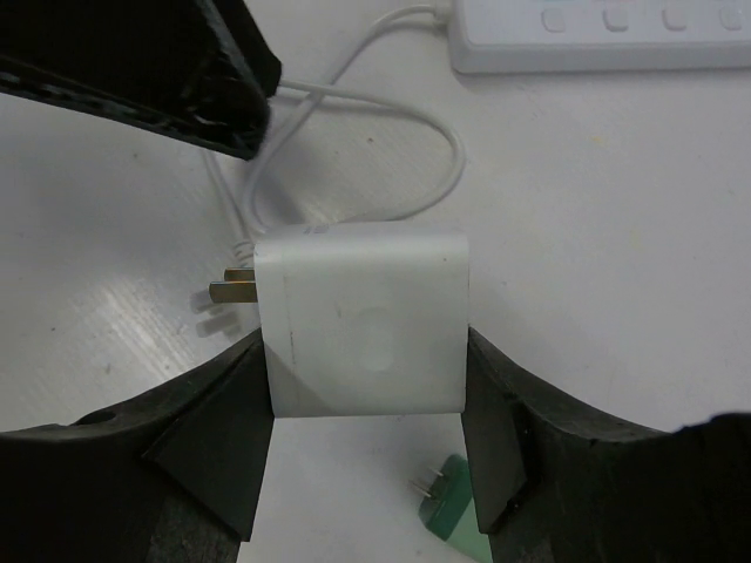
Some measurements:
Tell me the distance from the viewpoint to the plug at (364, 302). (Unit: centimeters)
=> 12.0 cm
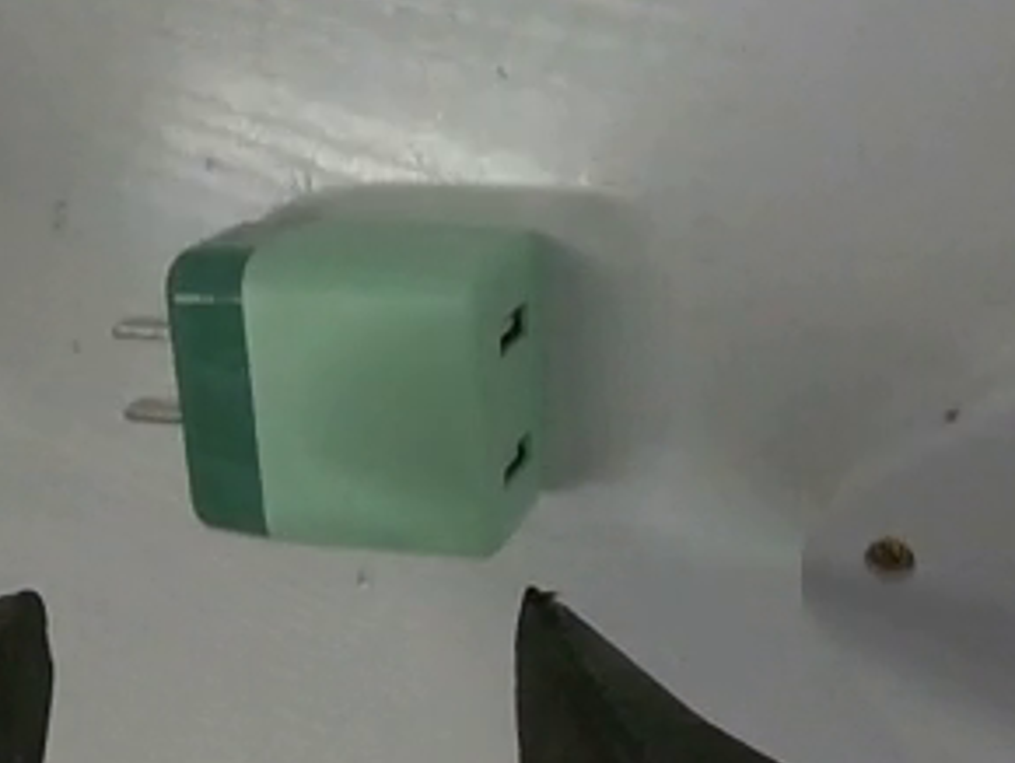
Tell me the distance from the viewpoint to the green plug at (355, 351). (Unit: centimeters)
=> 17.4 cm
